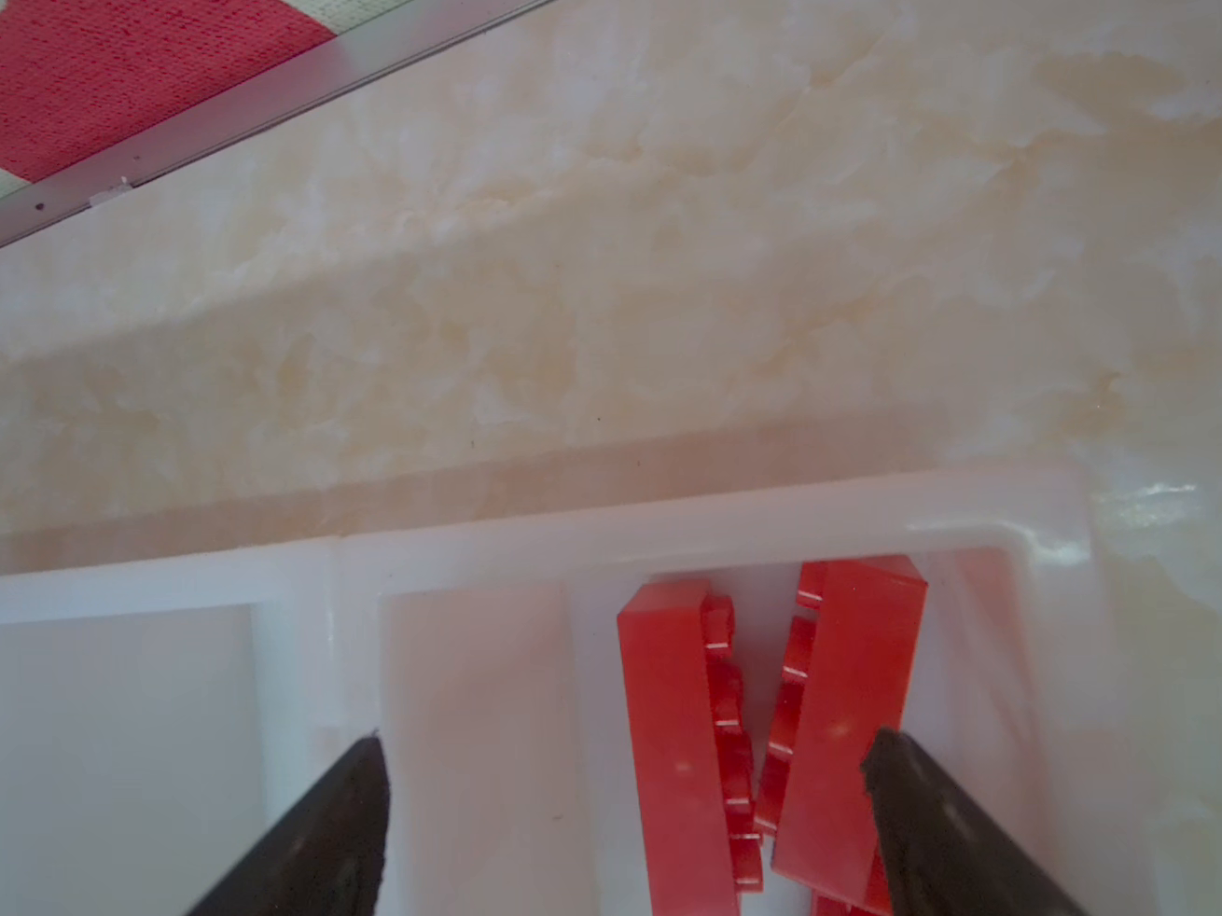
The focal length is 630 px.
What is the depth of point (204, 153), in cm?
25.2
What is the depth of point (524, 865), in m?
0.141
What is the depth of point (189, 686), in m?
0.195
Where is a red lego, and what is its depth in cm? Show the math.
Pixel: (685, 685)
Edges: (634, 762), (751, 748)
Size in the image = √((751 − 634)² + (762 − 748)²) = 118 px
Physical size ≈ 2.6 cm
Distance from the camera = focal length × physical size ÷ size in the image = 630 × 2.6 ÷ 118 = 13.9 cm
